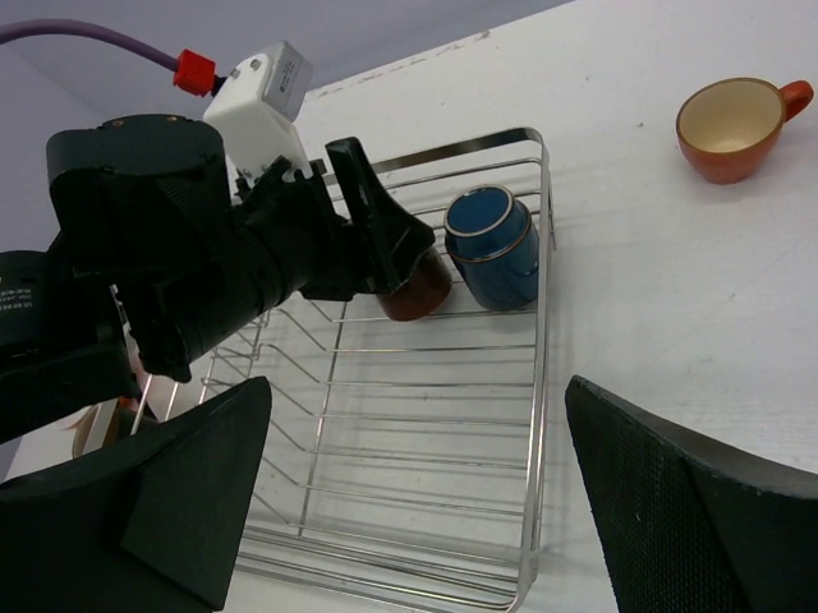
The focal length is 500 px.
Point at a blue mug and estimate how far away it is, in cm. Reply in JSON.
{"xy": [492, 239], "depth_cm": 33.3}
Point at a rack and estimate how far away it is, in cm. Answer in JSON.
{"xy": [399, 492], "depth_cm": 40.9}
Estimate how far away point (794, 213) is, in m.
0.35
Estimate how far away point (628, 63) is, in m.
0.47
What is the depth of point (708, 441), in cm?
9.4
